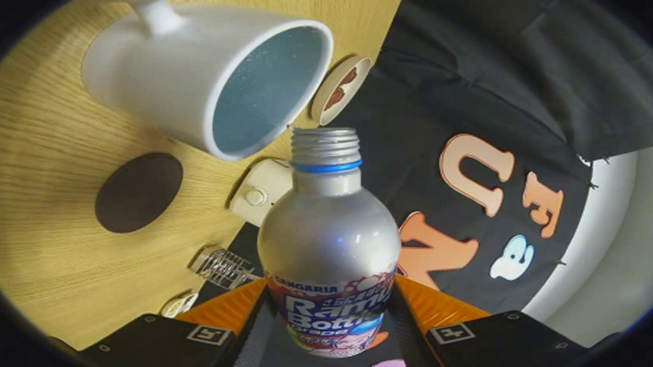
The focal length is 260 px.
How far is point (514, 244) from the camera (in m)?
0.719
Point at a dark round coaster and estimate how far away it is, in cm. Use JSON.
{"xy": [138, 192], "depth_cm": 18.4}
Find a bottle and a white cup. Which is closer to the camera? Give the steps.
Bottle: pixel (330, 243), depth ~ 9.6 cm
White cup: pixel (208, 68), depth ~ 6.7 cm
Depths: 6.7 < 9.6
Closer: white cup
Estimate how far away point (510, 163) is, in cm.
71.7
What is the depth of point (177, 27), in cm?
6.7
